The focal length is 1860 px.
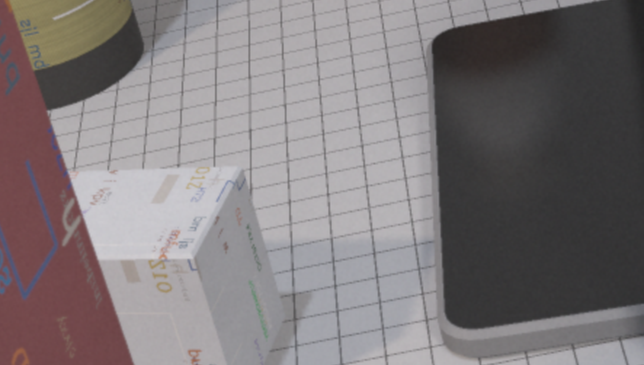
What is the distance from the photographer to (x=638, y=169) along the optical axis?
469 millimetres

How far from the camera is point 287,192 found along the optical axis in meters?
0.511

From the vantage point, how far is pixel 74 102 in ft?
1.910

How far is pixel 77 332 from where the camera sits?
307 millimetres

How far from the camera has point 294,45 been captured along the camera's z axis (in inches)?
22.93

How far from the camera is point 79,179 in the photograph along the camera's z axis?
0.449m

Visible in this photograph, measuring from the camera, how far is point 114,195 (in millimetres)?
439

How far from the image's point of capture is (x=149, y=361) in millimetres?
433

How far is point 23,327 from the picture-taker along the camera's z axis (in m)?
0.289
